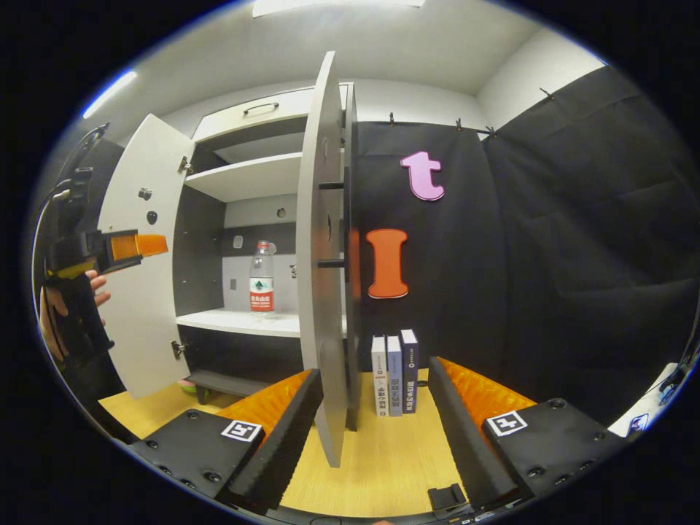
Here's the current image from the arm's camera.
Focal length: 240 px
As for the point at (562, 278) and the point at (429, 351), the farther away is the point at (429, 351).
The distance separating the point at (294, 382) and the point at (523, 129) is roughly 130.0 centimetres.
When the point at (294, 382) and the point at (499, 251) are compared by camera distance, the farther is the point at (499, 251).
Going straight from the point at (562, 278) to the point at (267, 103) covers 123.4 centimetres.
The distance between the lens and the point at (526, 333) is 75.8 centimetres.
